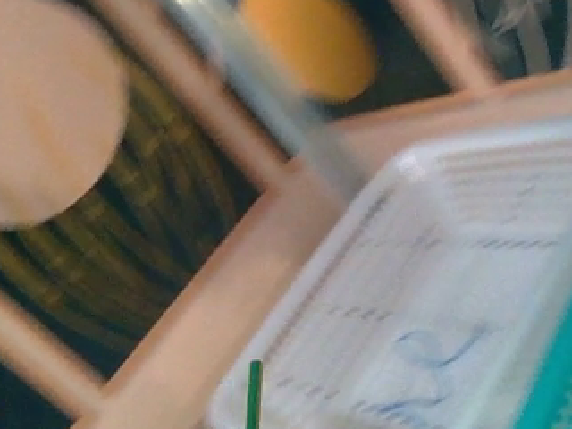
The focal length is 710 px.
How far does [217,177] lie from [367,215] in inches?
9.05

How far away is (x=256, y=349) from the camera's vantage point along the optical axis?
25.01 inches

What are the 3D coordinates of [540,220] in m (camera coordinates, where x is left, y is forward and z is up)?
(-0.228, 0.654, -0.006)

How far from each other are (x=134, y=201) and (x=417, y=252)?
12.48 inches

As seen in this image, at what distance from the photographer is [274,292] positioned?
35.19 inches

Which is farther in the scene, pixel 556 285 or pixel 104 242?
pixel 104 242

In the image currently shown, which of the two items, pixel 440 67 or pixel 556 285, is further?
pixel 440 67

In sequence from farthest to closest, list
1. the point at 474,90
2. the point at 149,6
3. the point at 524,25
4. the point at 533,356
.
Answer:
the point at 149,6 → the point at 474,90 → the point at 524,25 → the point at 533,356

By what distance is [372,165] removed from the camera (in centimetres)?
91.6

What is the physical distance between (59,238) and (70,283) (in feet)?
0.165

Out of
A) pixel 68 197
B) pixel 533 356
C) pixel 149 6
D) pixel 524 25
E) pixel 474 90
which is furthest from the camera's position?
pixel 149 6

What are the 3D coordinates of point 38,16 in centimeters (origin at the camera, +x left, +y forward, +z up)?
(26.4, 73.9, 21.1)

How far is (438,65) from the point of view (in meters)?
0.711

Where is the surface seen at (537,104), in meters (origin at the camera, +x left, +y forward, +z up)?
(-0.229, 0.668, 0.101)

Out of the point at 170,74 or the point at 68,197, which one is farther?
the point at 170,74

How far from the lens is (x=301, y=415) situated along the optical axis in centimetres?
65.6

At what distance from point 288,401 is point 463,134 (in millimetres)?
296

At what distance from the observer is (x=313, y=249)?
0.929m

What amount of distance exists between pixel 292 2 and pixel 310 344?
36.4cm

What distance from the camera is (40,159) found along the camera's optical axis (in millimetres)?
738

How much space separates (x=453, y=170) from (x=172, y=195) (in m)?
0.320

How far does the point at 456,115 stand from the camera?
0.751m

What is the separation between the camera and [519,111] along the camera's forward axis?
2.261ft
